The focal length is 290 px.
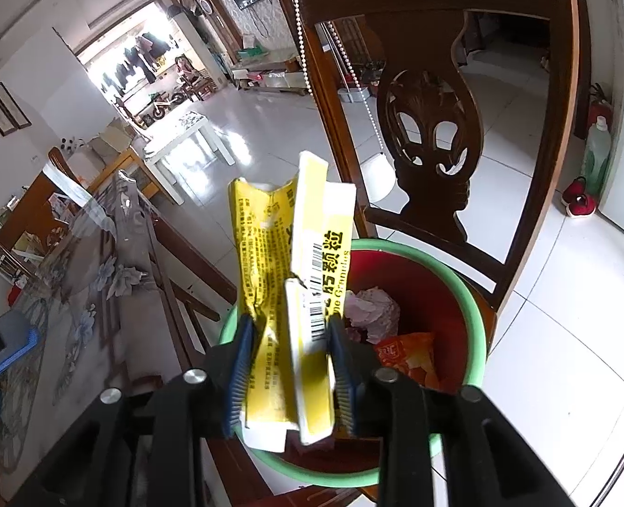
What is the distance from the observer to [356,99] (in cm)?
189.5

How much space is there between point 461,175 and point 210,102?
4.416 metres

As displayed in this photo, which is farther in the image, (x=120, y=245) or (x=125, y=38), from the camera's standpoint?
(x=125, y=38)

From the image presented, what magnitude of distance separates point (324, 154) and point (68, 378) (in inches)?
64.21

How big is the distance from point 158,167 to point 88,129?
6.275 feet

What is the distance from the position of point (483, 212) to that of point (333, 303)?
1137mm

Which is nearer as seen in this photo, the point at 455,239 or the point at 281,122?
the point at 455,239

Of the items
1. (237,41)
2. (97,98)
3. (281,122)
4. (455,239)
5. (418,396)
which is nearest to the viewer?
(418,396)

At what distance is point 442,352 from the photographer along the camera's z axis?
9.97 inches

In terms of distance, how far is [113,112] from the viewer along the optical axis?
8.710 feet

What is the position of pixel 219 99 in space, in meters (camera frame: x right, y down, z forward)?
(-1.324, -2.257, 3.610)

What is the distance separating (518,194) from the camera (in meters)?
0.983

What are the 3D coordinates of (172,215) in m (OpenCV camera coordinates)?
(-1.009, -0.278, 1.902)

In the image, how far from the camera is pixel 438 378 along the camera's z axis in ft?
0.774

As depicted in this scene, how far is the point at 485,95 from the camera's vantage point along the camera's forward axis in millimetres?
1454

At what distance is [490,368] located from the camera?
0.683 meters

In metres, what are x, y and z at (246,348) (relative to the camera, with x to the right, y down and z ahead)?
(-0.023, 0.034, 0.097)

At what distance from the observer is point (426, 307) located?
0.949 feet

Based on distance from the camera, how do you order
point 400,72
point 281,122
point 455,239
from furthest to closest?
point 281,122 > point 455,239 > point 400,72

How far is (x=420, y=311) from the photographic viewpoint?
0.303 metres

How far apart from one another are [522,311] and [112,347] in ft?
3.350

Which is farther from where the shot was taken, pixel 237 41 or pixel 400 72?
pixel 237 41

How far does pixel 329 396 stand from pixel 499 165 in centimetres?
142.0
